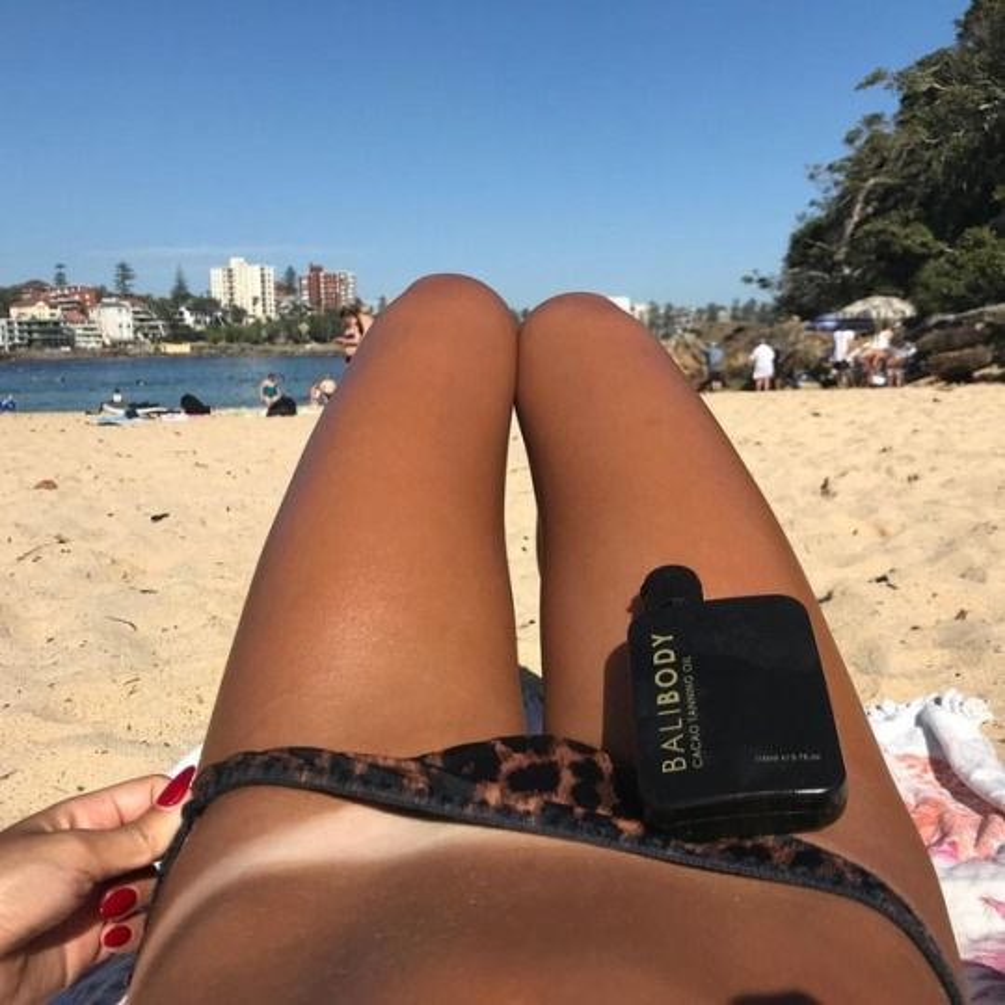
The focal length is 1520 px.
The depth of the black bottle is 675 mm.
The surface at (557,345) appears at a camera distance of 924 mm.
Taking depth into account, the black bottle @ (730,713) and the leopard print bikini bottom @ (548,808) are 92 mm apart.
